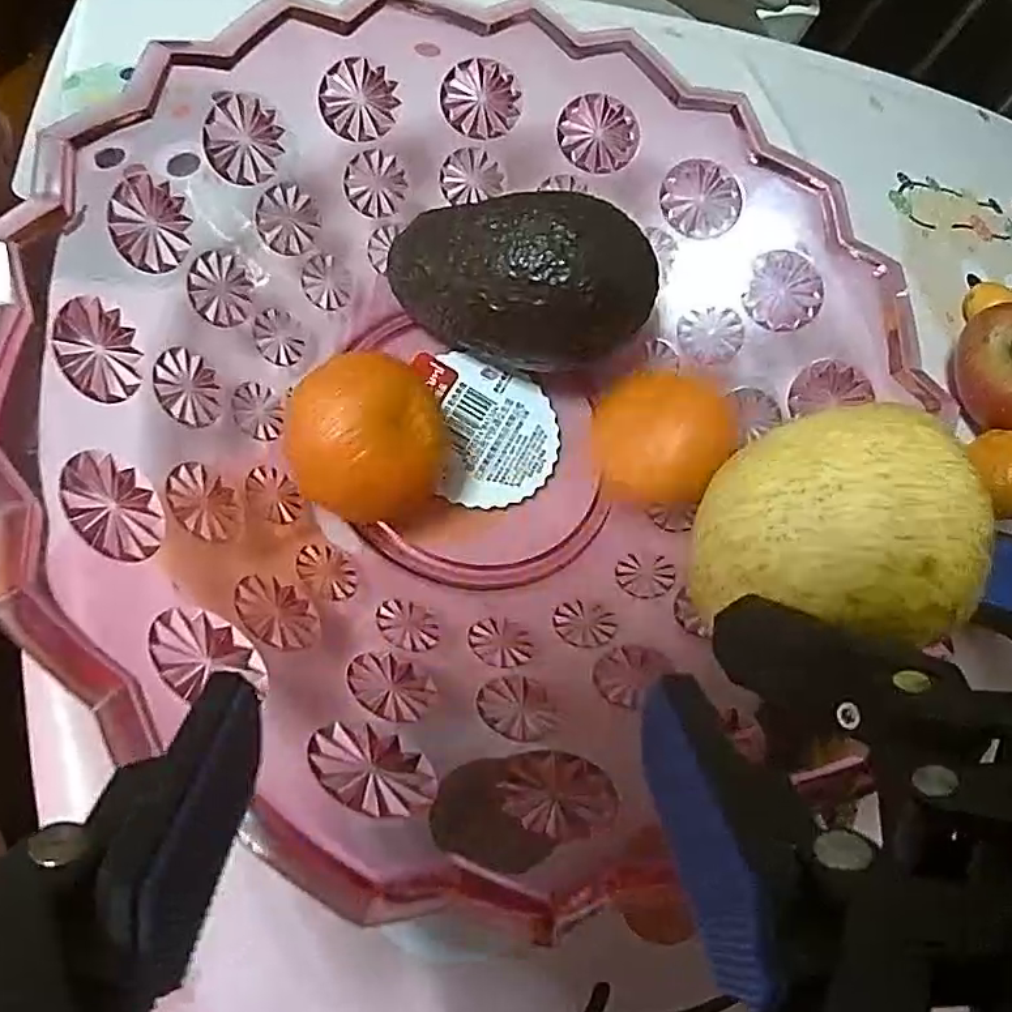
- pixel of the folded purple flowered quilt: No folded purple flowered quilt in this image
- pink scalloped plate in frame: Yes
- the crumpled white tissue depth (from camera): No crumpled white tissue in this image
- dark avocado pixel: <521, 280>
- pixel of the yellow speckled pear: <845, 519>
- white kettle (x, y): Not visible
